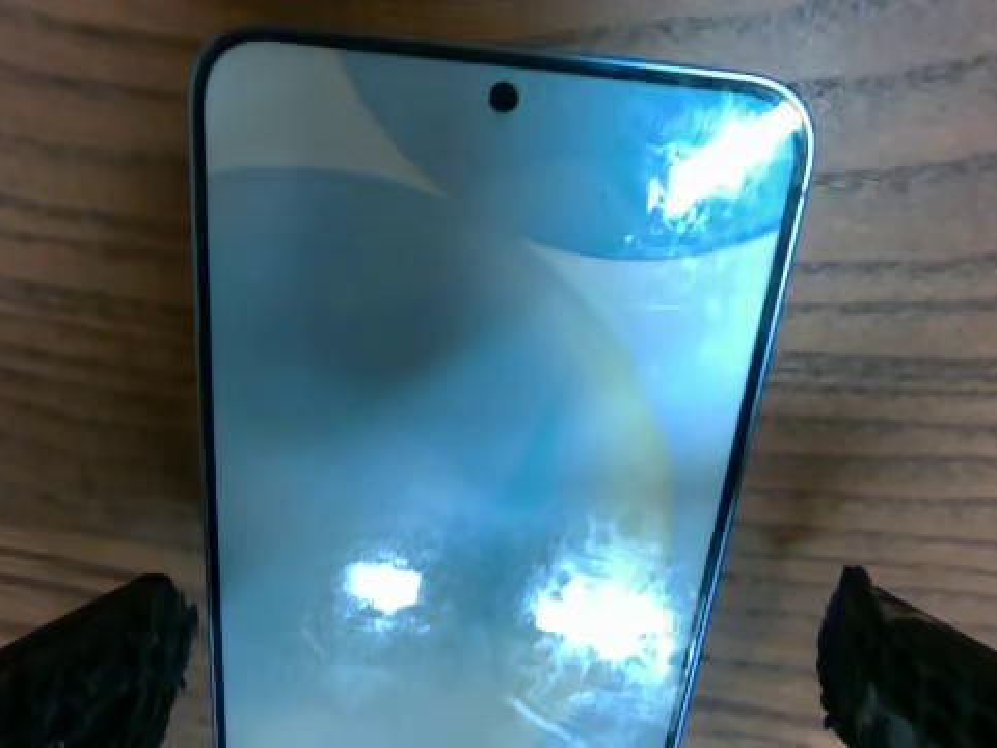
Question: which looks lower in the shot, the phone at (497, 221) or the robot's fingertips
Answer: the robot's fingertips

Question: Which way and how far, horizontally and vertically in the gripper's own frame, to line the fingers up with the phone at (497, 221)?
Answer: 0.1 centimeters to the left, 5.3 centimeters up

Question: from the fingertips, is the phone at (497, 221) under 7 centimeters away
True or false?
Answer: true

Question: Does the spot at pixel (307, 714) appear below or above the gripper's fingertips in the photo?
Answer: below

